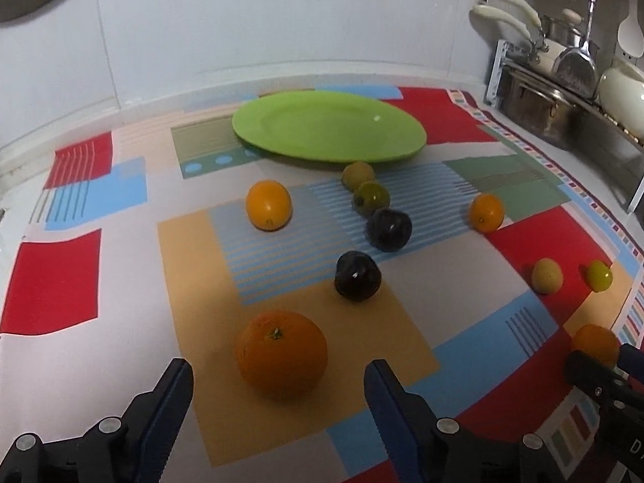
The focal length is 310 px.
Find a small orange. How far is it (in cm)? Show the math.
Position in the image: (269, 207)
Opposite edges: (268, 179), (268, 231)
Size in pixels = 231 - 179 = 52 px
Real size ~ 3.6 cm
Depth = focal length * real size / size in pixels = 310 * 3.6 / 52 = 21.5 cm
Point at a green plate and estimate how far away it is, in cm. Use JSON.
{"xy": [331, 126], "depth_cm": 33.1}
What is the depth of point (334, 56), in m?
0.384
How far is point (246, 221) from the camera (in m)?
0.228
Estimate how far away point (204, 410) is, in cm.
14.0
